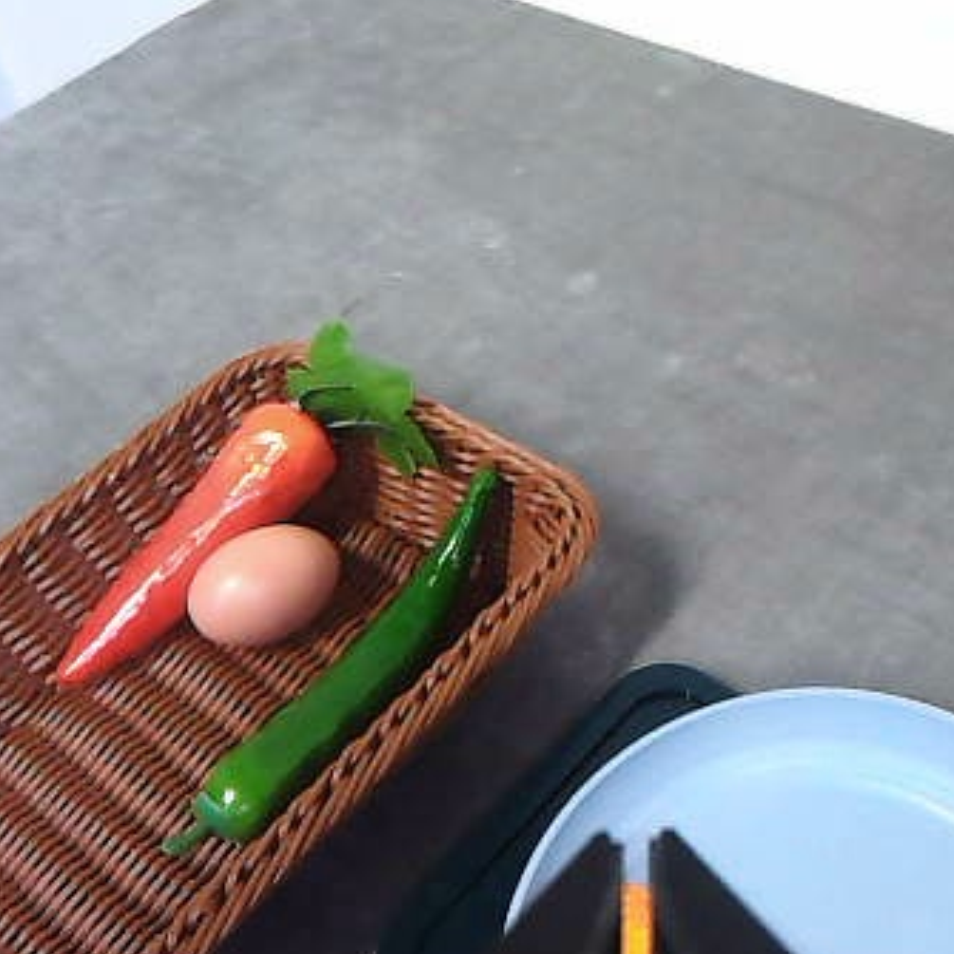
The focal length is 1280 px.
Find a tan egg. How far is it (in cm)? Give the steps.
Pixel: (260, 585)
Endpoints: (210, 639), (317, 532)
Span in pixels = sqrt((317 - 210)^2 + (639 - 532)^2) = 151 px
Physical span: about 5.7 cm
Distance from the camera = focal length * physical span / span in pixels = 1280 * 5.7 / 151 = 48.3 cm
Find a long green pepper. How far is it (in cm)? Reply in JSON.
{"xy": [337, 693], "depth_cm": 45.6}
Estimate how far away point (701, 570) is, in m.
0.527
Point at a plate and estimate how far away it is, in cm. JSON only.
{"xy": [921, 938], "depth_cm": 41.1}
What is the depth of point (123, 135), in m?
0.803
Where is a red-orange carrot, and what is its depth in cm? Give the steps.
Pixel: (195, 551)
Endpoints: (96, 677), (311, 418)
Span in pixels = sqrt((311 - 96)^2 + (677 - 418)^2) = 337 px
Physical span: about 13.0 cm
Distance from the camera = focal length * physical span / span in pixels = 1280 * 13.0 / 337 = 49.4 cm
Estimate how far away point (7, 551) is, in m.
0.490
